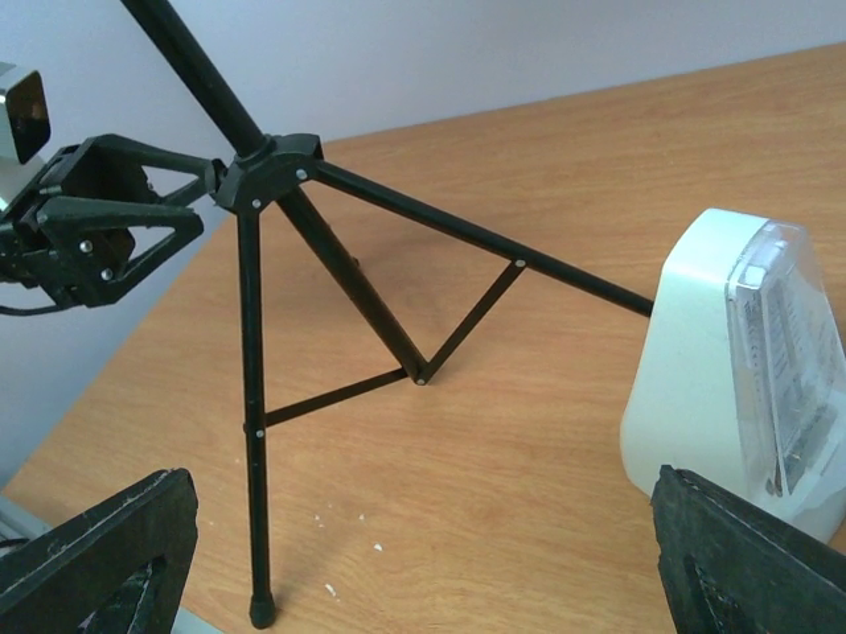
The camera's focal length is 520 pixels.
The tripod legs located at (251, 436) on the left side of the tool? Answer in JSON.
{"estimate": true}
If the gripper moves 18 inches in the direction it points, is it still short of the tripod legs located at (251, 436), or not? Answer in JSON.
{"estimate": false}
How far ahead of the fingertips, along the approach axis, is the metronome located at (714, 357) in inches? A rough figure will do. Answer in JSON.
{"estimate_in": 4}
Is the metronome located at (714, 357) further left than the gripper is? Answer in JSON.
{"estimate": false}
